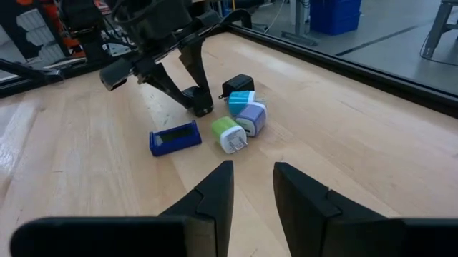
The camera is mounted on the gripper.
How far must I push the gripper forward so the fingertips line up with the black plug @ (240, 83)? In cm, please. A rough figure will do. 25 centimetres
